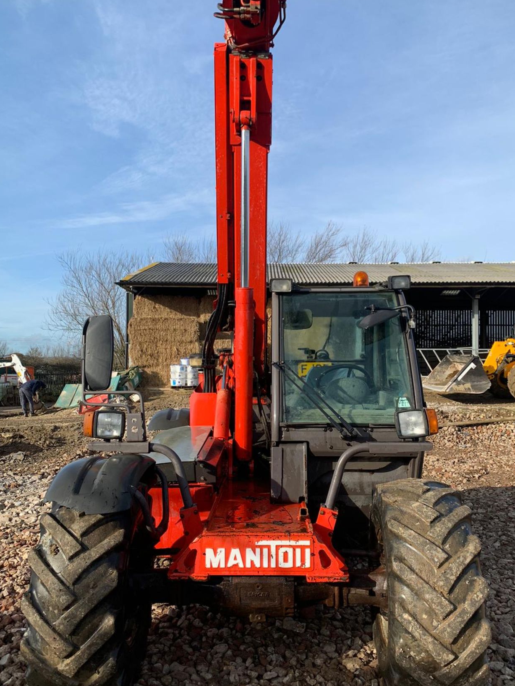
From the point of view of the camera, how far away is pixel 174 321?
2093 centimetres

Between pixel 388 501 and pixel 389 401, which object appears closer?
pixel 388 501

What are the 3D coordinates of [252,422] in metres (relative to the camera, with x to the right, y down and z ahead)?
(-0.04, 0.60, 4.10)

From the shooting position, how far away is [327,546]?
9.46 feet

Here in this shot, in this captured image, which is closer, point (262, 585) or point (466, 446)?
point (262, 585)

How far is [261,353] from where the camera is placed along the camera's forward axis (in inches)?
187

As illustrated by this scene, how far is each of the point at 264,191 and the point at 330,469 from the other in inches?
92.3

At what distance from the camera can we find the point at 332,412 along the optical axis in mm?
3733

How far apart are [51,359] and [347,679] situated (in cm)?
3039

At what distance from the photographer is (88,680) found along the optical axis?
2570 millimetres

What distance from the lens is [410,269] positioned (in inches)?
936

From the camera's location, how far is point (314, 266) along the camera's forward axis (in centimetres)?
2511

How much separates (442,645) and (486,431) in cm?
1051

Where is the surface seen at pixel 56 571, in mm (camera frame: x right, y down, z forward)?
(-976, 1110, 2621)

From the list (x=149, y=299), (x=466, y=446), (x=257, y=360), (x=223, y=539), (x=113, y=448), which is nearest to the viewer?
(x=223, y=539)

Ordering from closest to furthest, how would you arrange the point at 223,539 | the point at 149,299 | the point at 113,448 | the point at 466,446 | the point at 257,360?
the point at 223,539 → the point at 113,448 → the point at 257,360 → the point at 466,446 → the point at 149,299

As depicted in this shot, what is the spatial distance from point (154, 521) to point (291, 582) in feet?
3.59

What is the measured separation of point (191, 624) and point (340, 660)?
107 cm

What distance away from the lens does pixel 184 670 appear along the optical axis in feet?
10.5

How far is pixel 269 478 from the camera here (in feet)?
14.7

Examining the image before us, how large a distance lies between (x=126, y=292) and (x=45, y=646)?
21656 mm

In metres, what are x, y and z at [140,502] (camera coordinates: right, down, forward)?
(-0.67, 0.92, 3.10)

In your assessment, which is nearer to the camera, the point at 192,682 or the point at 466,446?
the point at 192,682
